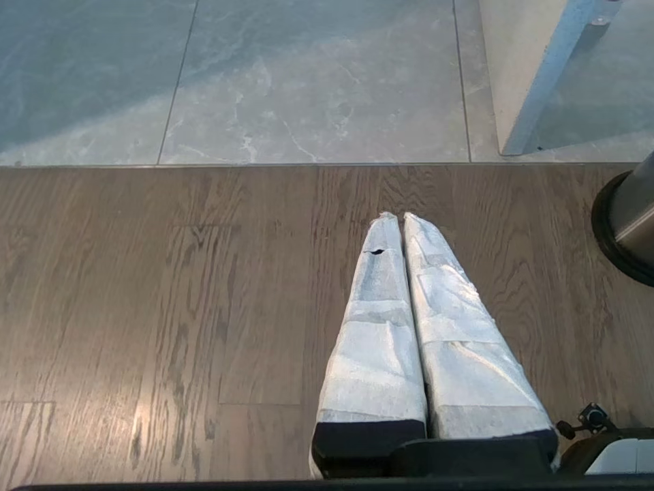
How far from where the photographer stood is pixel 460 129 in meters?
0.869

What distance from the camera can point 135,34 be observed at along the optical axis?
3.476 ft

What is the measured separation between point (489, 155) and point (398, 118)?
0.196 metres

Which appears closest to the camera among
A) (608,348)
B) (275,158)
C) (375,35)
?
(608,348)

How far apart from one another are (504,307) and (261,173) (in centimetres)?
50.7

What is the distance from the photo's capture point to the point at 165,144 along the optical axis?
35.97 inches

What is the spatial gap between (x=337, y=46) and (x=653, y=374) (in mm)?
879

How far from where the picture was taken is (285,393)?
69.5 centimetres

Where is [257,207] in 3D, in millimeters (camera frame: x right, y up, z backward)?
(-127, 69, -834)

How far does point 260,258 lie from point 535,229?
1.610 feet

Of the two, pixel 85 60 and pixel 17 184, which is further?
pixel 85 60

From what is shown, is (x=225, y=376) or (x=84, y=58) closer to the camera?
(x=225, y=376)

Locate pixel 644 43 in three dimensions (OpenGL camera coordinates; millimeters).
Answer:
(697, 444, -922)

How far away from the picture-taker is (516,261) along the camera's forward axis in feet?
2.445

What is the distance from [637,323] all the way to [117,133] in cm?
103.0

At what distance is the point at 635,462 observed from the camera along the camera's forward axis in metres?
0.398

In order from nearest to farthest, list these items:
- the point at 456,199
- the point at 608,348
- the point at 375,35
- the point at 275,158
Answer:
the point at 608,348, the point at 456,199, the point at 275,158, the point at 375,35

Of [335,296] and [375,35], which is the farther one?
[375,35]

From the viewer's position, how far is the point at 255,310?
75.3cm

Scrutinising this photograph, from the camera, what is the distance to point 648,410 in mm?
629

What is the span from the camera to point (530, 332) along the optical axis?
2.277 feet

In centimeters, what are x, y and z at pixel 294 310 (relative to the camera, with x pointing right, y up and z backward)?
(-5.4, -10.9, -74.7)

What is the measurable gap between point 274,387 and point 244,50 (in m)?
0.734
